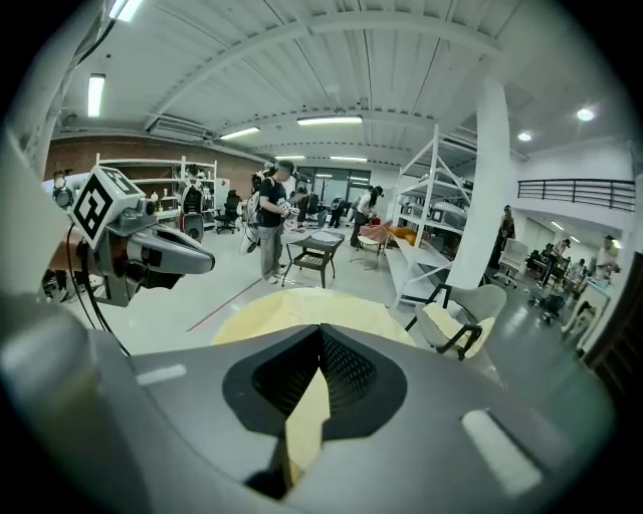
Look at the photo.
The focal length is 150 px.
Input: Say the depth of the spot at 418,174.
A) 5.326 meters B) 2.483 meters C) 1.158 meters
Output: B
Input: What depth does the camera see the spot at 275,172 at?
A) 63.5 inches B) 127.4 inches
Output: A
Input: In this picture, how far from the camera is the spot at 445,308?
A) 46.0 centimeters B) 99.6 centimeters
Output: B
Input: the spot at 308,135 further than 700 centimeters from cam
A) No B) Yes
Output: A
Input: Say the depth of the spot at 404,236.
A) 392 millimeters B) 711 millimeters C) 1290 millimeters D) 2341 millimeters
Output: D
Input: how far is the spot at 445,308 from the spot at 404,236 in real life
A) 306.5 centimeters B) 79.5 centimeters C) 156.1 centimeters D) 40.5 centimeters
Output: C
